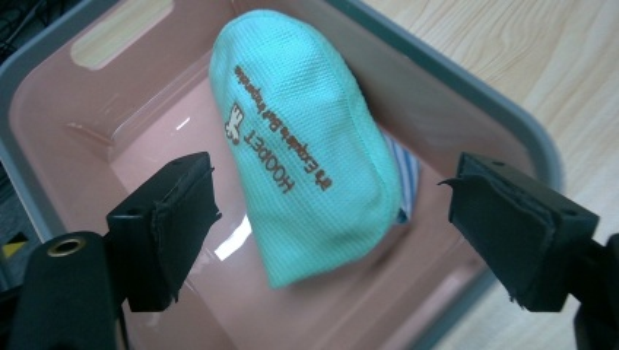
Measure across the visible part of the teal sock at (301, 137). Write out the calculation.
Actual size ≈ 8.7 cm
Endpoints: (236, 158), (369, 116)
Size in the image = √((369 - 236)² + (158 - 116)²) = 139 px
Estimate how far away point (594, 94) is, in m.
0.217
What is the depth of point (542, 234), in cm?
6.8
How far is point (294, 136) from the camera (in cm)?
17.6
